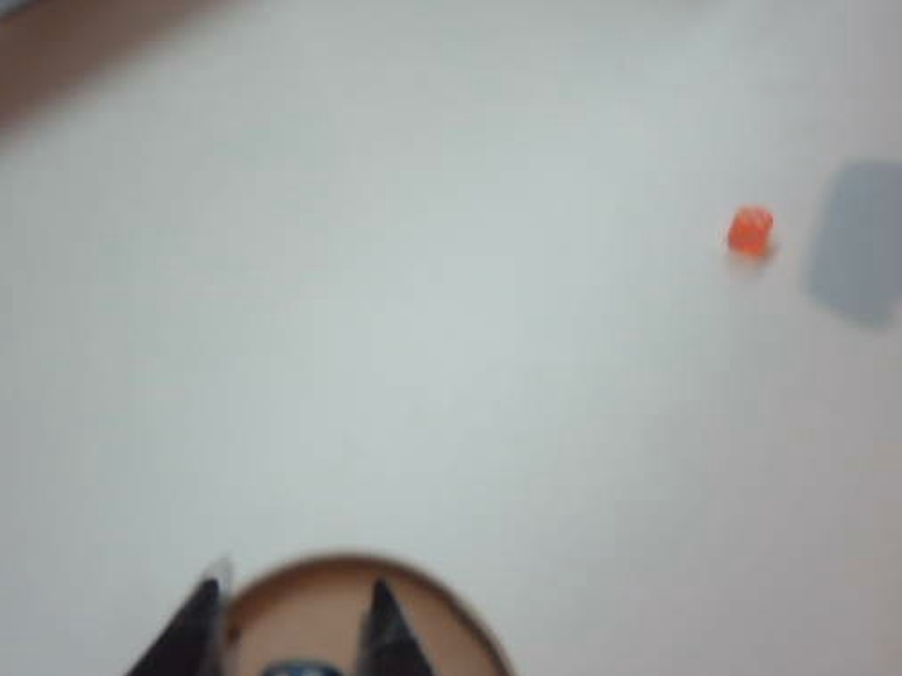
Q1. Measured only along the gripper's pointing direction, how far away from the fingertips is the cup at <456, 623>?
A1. The cup at <456, 623>: 1.6 centimeters.

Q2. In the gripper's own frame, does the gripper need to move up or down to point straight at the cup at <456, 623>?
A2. It's down in the gripper's frame.

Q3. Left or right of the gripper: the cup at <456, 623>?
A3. Right, as far as I can tell.

